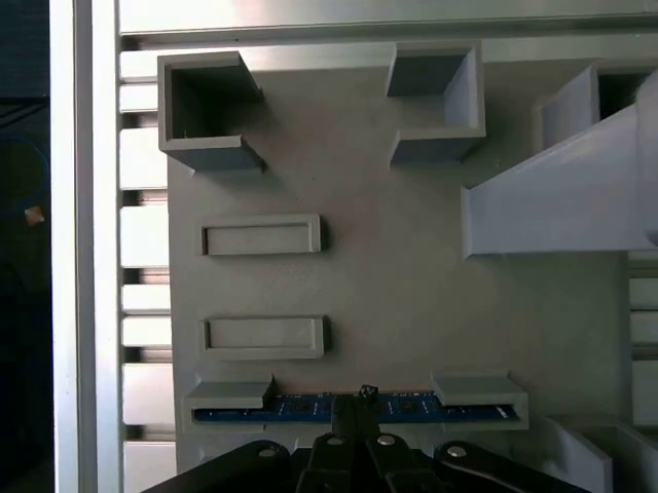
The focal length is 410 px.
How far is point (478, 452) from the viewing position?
4.33 inches

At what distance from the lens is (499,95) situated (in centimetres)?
19.0

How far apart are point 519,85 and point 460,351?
128mm

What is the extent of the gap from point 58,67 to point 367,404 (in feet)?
0.732

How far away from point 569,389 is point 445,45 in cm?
16.3

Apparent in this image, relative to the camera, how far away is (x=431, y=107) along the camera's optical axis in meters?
0.190

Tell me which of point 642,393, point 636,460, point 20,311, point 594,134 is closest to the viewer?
point 594,134

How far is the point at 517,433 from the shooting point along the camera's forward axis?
0.623ft

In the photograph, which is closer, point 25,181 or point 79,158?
point 79,158

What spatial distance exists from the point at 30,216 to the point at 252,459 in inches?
47.89

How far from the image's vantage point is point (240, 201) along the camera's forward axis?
0.641ft

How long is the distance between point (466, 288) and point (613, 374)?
8.0 cm

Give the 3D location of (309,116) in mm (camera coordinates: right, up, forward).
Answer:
(-8, 65, 194)

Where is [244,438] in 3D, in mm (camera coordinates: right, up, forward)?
(-40, -89, 194)

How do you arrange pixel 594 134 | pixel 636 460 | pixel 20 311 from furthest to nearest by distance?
pixel 20 311 → pixel 636 460 → pixel 594 134

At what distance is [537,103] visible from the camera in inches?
7.43

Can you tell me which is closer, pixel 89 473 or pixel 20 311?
pixel 89 473

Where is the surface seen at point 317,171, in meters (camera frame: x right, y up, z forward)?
(-0.005, 0.038, 0.194)

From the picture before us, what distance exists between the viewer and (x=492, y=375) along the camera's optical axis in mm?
188

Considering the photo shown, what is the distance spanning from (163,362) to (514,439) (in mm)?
175

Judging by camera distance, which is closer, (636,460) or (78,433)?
(636,460)

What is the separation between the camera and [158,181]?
0.204 metres

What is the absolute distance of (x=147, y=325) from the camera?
205 millimetres
